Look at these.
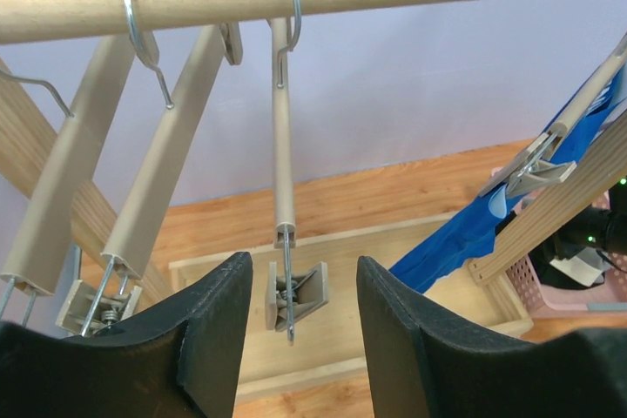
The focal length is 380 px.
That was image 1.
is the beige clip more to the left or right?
Left.
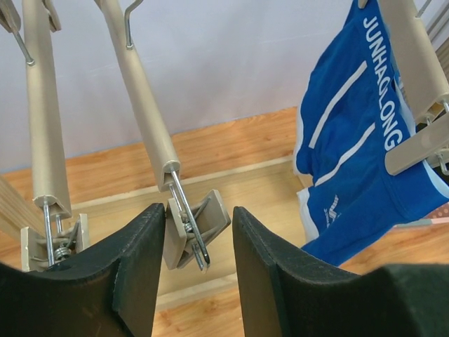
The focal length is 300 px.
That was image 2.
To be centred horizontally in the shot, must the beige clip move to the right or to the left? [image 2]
Left.
